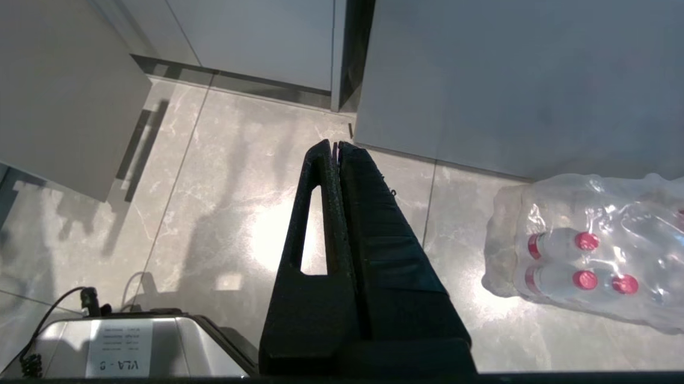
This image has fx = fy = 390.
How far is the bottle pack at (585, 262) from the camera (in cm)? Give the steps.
True size ≈ 25.2 cm
Edges: (585, 175), (585, 312)
Size in pixels = 312 − 175 = 137 px
Depth = focal length × true size ÷ size in pixels = 390 × 25.2 ÷ 137 = 71.7 cm
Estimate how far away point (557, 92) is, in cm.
55.8
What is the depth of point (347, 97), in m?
0.924
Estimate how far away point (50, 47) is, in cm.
62.0
